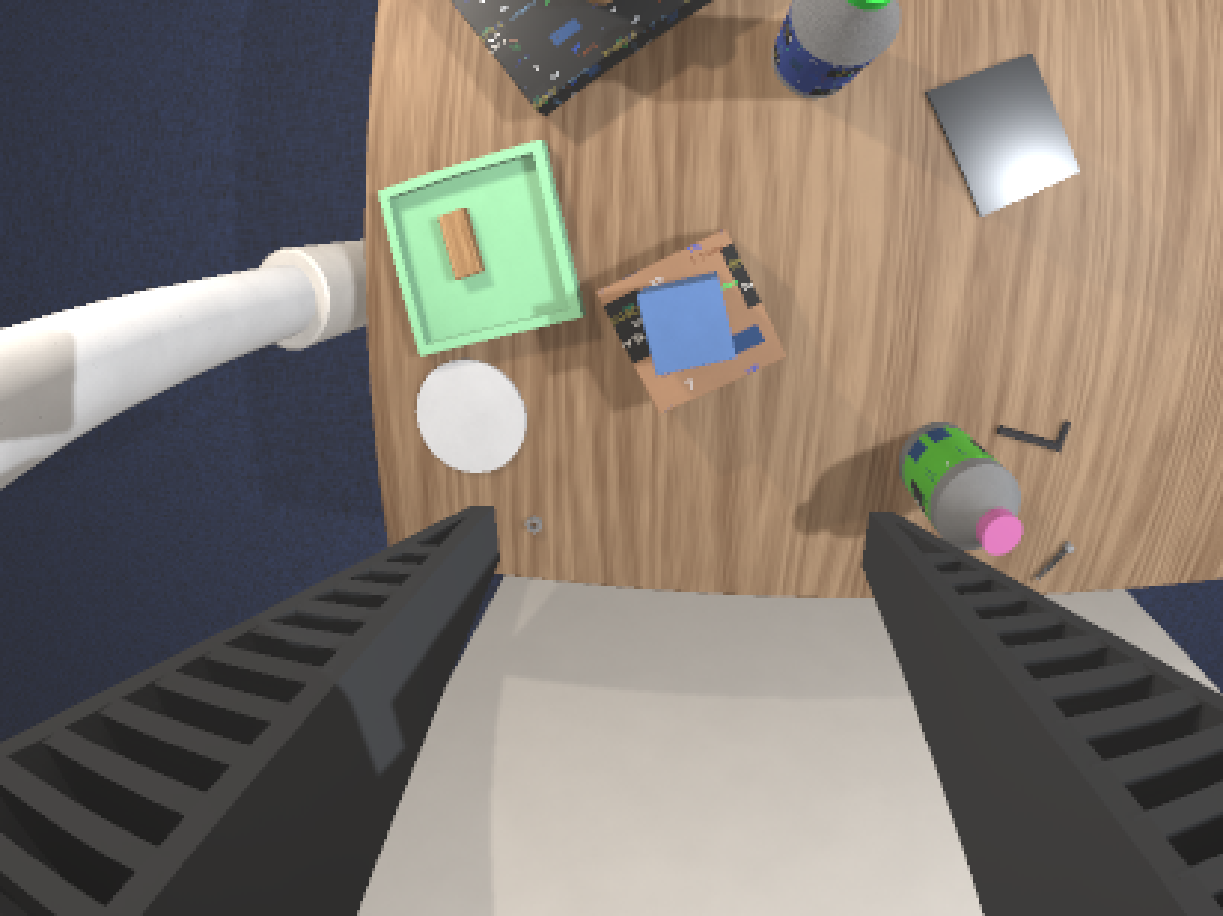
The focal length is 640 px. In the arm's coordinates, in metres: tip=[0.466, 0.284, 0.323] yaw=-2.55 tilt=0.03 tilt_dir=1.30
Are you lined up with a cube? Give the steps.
Cube: pixel (685, 322)
Spot straight below the gripper: (695, 311)
Error right in the image: about -0.006 m
Error up in the image: about -0.007 m
Image right, in the arm's axes = (cos(yaw), sin(yaw)) = (cos(-2.55), sin(-2.55)) = (-0.830, -0.558)
Image up, in the arm's axes = (-sin(yaw), cos(yaw)) = (0.558, -0.830)
Move = error right * image right + error up * image up = -0.006 * (-0.830, -0.558) + (-0.007) * (0.558, -0.830) = (0.001, 0.009) m
New position = tip + move = (0.466, 0.284) + (0.001, 0.009) = (0.467, 0.293) m
Length of the move = sqrt(0.001^2 + 0.009^2) = 0.009 m
Lined up (within 0.02 m)? 0.009 < 0.02, so yes
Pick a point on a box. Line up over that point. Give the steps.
Box: pixel (742, 313)
Spot straight below the gripper: (695, 311)
Error right in the image: about 0.033 m
Error up in the image: about -0.008 m
Image right, in the arm's axes = (cos(yaw), sin(yaw)) = (cos(-2.55), sin(-2.55)) = (-0.830, -0.558)
Image up, in the arm's axes = (-sin(yaw), cos(yaw)) = (0.558, -0.830)
Move = error right * image right + error up * image up = 0.033 * (-0.830, -0.558) + (-0.008) * (0.558, -0.830) = (-0.032, -0.012) m
New position = tip + move = (0.466, 0.284) + (-0.032, -0.012) = (0.434, 0.272) m
Length of the move = sqrt((-0.032)^2 + (-0.012)^2) = 0.034 m
Lined up before the move (within 0.02 m)? 0.034 >= 0.02, so no
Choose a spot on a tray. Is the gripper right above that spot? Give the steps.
Tray: pixel (507, 242)
Spot straight below the gripper: (695, 311)
Error right in the image: about -0.147 m
Error up in the image: about 0.041 m
Image right, in the arm's axes = (cos(yaw), sin(yaw)) = (cos(-2.55), sin(-2.55)) = (-0.830, -0.558)
Image up, in the arm's axes = (-sin(yaw), cos(yaw)) = (0.558, -0.830)
Move = error right * image right + error up * image up = -0.147 * (-0.830, -0.558) + 0.041 * (0.558, -0.830) = (0.145, 0.048) m
New position = tip + move = (0.466, 0.284) + (0.145, 0.048) = (0.611, 0.332) m
Length of the move = sqrt(0.145^2 + 0.048^2) = 0.153 m
Lined up (within 0.02 m)? 0.153 >= 0.02, so no
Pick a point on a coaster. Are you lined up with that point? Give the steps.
Coaster: pixel (471, 414)
Spot straight below the gripper: (695, 311)
Error right in the image: about -0.186 m
Error up in the image: about -0.101 m
Image right, in the arm's axes = (cos(yaw), sin(yaw)) = (cos(-2.55), sin(-2.55)) = (-0.830, -0.558)
Image up, in the arm's axes = (-sin(yaw), cos(yaw)) = (0.558, -0.830)
Move = error right * image right + error up * image up = -0.186 * (-0.830, -0.558) + (-0.101) * (0.558, -0.830) = (0.098, 0.188) m
New position = tip + move = (0.466, 0.284) + (0.098, 0.188) = (0.564, 0.472) m
Length of the move = sqrt(0.098^2 + 0.188^2) = 0.212 m
Lined up (within 0.02 m)? 0.212 >= 0.02, so no
